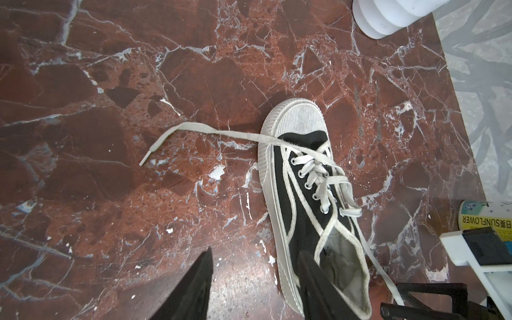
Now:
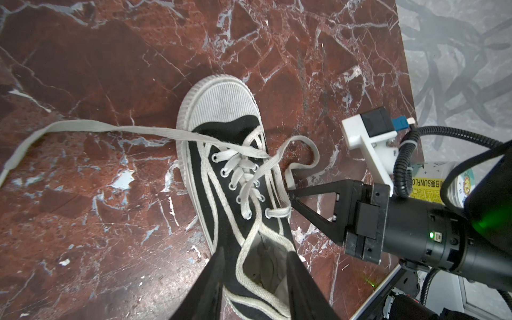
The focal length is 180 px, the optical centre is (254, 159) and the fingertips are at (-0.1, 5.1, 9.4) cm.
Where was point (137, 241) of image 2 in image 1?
[220, 225]
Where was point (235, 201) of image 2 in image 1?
[312, 198]
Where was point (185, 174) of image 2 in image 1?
[267, 172]
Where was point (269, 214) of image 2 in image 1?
[343, 212]
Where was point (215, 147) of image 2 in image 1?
[294, 153]
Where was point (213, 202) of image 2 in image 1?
[292, 196]
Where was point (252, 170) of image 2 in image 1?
[324, 174]
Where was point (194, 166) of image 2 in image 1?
[276, 165]
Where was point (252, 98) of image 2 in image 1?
[322, 117]
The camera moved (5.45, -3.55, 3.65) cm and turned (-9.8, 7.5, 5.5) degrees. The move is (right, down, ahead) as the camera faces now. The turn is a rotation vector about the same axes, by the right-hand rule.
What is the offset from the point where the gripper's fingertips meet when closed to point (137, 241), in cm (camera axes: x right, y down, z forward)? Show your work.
In image 1: (220, 225)
Lens distortion: small
With the camera's turn undone = (220, 225) rotated by (9.8, -7.5, -5.5) degrees = (202, 197)
Parallax in x = 202 - 137 = 65 px
Pixels from centre = 202 - 254 = -52 px
Depth = (focal length × move right - pixels from centre × move ahead) / parallax = (180 × 5.45 - (-52) × 3.65) / 65 = (981 - (-189.8)) / 65 = 1170.8 / 65 = 18.0 cm
Right of the camera ≈ -11.8 cm
Down from the camera ≈ 7.7 cm
Offset = (right, down, depth) - fingertips = (-11.8, 7.7, 18.0) - (-0.1, 5.1, 9.4) = (-11.7, 2.6, 8.6) cm
Between the fingers? no
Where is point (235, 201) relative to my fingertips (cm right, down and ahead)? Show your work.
In image 1: (312, 198)
Lens distortion: small
With the camera's turn undone = (312, 198) rotated by (9.8, -7.5, -5.5) degrees = (288, 162)
Parallax in x = 288 - 235 = 53 px
Pixels from centre = 288 - 254 = 34 px
Depth = (focal length × move right - pixels from centre × move ahead) / parallax = (180 × 5.45 - 34 × 3.65) / 53 = (981 - 124.1) / 53 = 856.9 / 53 = 16.2 cm
Right of the camera ≈ -1.7 cm
Down from the camera ≈ 3.6 cm
Offset = (right, down, depth) - fingertips = (-1.7, 3.6, 16.2) - (-0.1, 5.1, 9.4) = (-1.6, -1.5, 6.8) cm
Between the fingers? no
